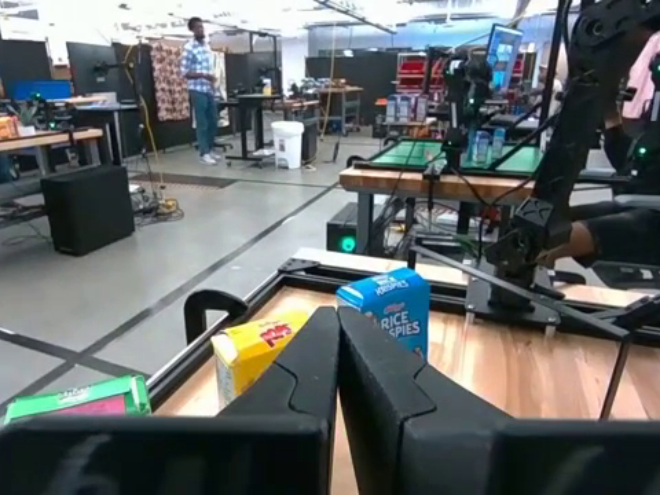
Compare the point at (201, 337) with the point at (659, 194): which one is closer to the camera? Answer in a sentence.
In this photo, of the point at (201, 337) and the point at (659, 194), the one closer to the camera is the point at (201, 337).
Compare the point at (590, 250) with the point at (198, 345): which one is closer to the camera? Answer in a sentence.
In this photo, of the point at (590, 250) and the point at (198, 345), the one closer to the camera is the point at (198, 345).
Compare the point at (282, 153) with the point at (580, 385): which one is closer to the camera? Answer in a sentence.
In this photo, of the point at (282, 153) and the point at (580, 385), the one closer to the camera is the point at (580, 385).
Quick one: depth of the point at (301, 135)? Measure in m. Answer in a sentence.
From the viewpoint of this photo, the point at (301, 135) is 5.51 metres away.
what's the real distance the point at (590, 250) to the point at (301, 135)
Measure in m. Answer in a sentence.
The point at (590, 250) and the point at (301, 135) sit about 4.39 metres from each other.
